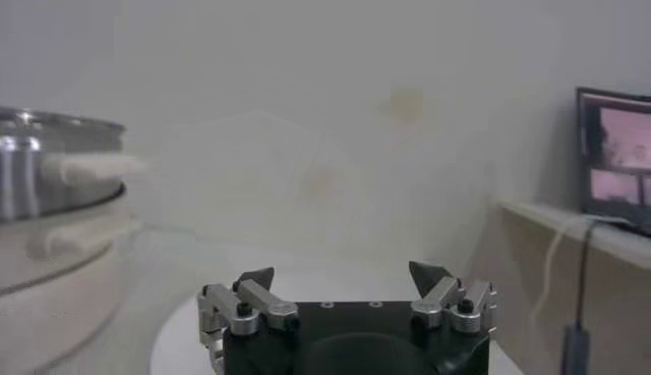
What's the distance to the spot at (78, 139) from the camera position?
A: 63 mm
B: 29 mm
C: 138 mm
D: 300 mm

D

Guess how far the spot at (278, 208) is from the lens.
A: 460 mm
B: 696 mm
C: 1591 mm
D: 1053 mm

B

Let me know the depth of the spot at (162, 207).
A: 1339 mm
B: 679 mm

B

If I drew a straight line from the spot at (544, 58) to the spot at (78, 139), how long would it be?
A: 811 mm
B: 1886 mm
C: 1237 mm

A

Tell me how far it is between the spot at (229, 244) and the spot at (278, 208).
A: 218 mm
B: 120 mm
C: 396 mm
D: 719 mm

B

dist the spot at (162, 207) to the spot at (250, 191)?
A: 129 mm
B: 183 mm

B

